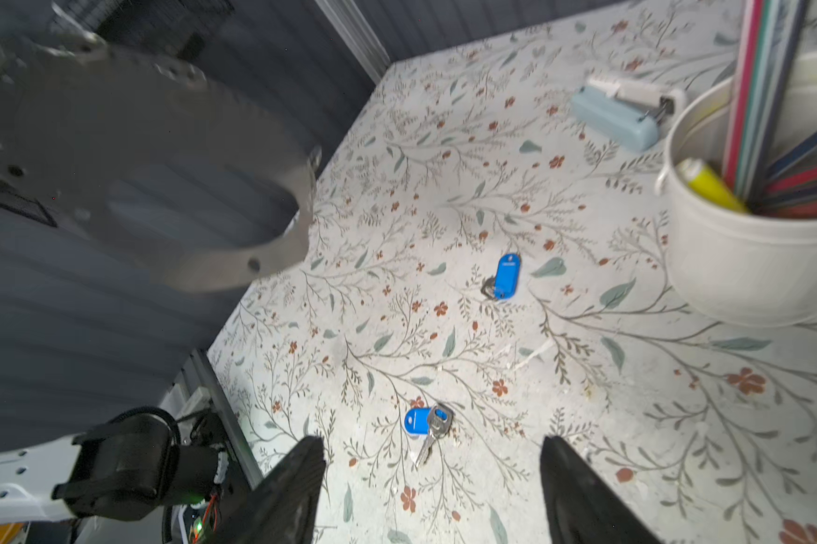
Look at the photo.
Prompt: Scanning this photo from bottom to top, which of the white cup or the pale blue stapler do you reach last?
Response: the pale blue stapler

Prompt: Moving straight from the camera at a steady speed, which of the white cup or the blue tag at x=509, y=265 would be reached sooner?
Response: the white cup

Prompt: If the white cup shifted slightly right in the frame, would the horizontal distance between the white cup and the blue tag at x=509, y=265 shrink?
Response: no

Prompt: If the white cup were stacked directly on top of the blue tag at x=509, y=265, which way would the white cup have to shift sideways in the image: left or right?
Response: left

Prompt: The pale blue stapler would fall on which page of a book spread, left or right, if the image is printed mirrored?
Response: left

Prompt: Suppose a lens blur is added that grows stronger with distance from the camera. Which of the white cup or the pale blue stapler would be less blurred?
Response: the white cup

